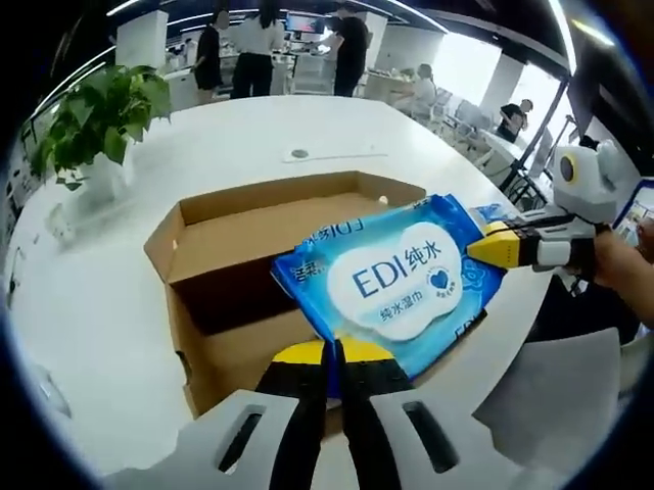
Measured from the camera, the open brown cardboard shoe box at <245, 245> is 0.21 m away.
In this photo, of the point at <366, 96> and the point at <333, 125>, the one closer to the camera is the point at <333, 125>.
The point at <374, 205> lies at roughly 0.31 m from the camera.
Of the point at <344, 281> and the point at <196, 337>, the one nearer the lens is the point at <344, 281>.
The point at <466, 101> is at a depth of 2.96 m.
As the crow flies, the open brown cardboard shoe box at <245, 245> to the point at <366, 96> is 4.21 m.
